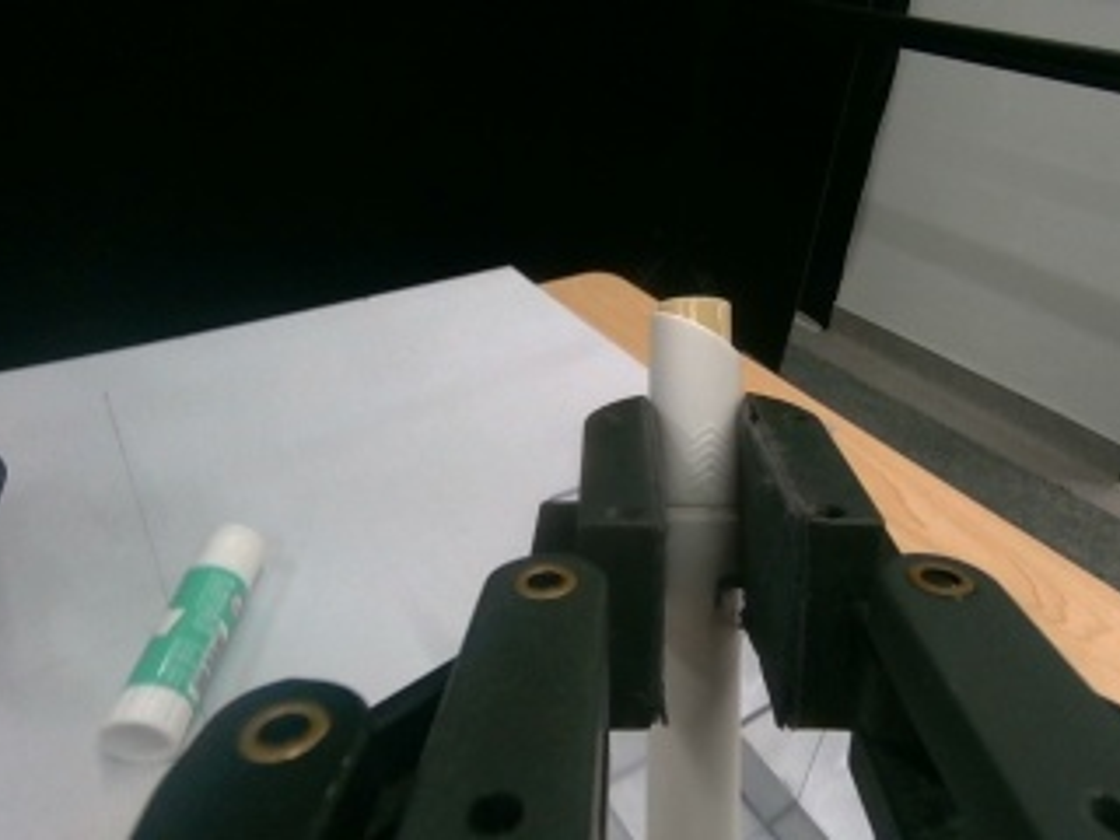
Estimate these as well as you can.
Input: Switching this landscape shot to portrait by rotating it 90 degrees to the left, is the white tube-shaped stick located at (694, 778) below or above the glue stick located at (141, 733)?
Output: Above
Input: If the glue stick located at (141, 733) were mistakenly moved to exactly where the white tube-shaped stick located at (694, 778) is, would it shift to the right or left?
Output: Right
